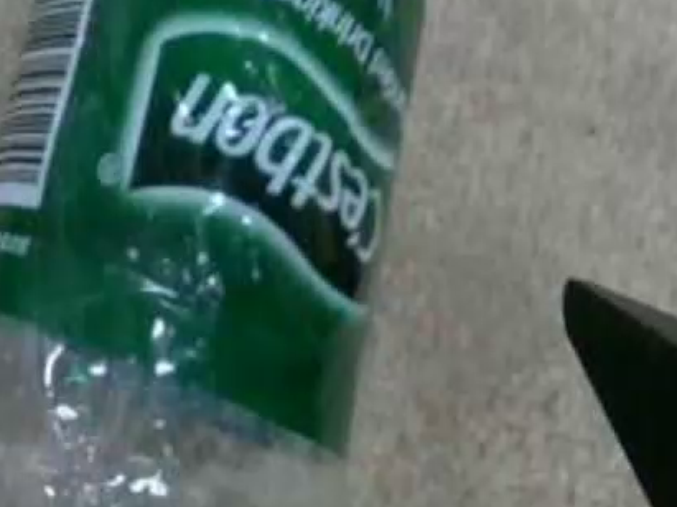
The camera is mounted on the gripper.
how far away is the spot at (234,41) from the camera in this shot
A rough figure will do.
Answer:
11 cm.
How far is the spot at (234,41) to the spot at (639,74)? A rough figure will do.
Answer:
13 cm.
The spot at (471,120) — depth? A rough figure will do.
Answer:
18 cm.
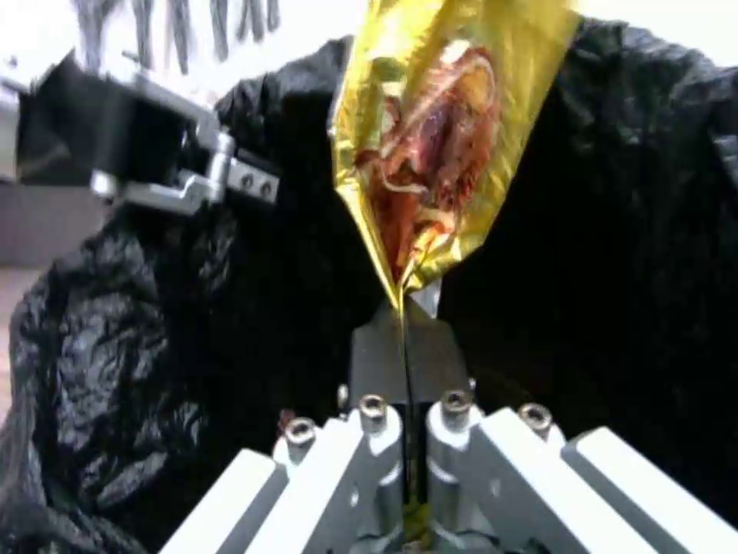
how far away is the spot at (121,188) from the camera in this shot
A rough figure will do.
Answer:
18 cm.
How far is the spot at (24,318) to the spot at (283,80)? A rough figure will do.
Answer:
15 cm.
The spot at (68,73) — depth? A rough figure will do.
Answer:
18 cm.
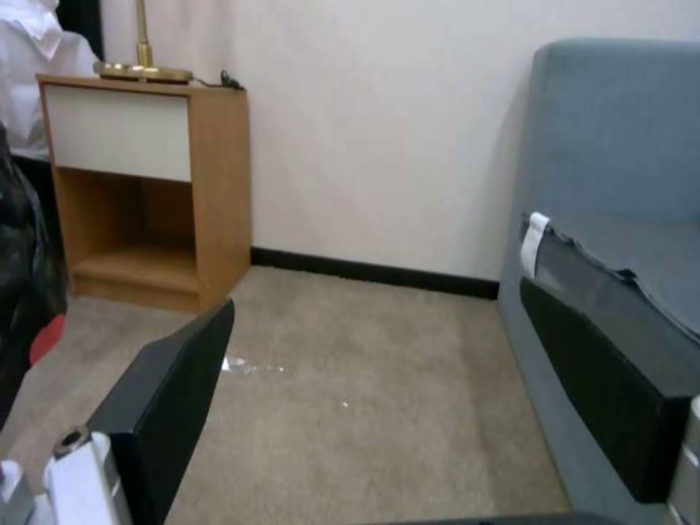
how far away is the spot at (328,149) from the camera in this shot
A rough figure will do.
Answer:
112 cm.
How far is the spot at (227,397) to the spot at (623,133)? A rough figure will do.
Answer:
99 cm.
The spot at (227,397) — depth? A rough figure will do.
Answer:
72 cm.
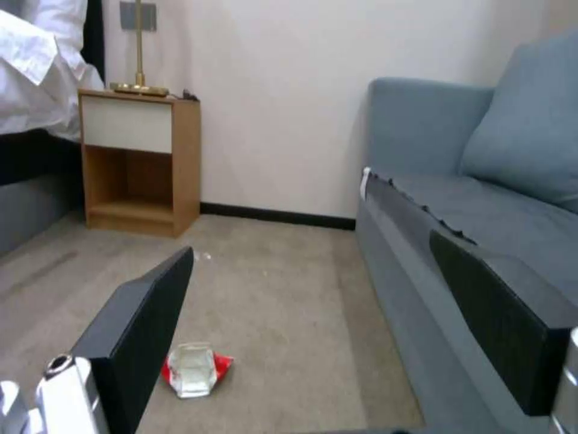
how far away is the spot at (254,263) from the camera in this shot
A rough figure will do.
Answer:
114 cm.
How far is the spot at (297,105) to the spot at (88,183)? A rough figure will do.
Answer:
96 cm.
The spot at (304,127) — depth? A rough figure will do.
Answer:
148 cm.
